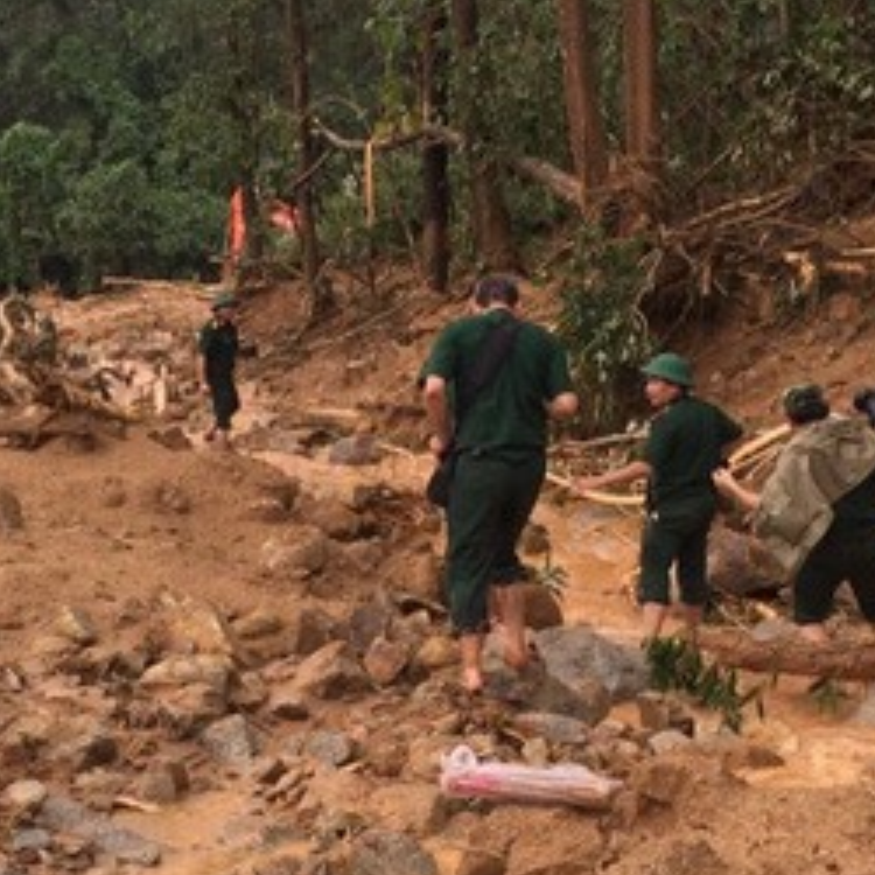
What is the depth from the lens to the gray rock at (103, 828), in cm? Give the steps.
Edge pixels: (40, 804), (157, 862)
Real size across the line of sight ~ 39.2 cm
Apparent size = sqrt((157 - 40)**2 + (862 - 804)**2) = 131 px
Focal length ~ 1660 px
Distance = focal length * real size / apparent size = 1660 * 39.2 / 131 = 496.7 cm
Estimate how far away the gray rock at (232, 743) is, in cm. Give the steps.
Edge pixels: (216, 719), (248, 768)
Real size across the line of sight ~ 20.3 cm
Apparent size = sqrt((248 - 216)**2 + (768 - 719)**2) = 59 px
Distance = focal length * real size / apparent size = 1660 * 20.3 / 59 = 571.2 cm
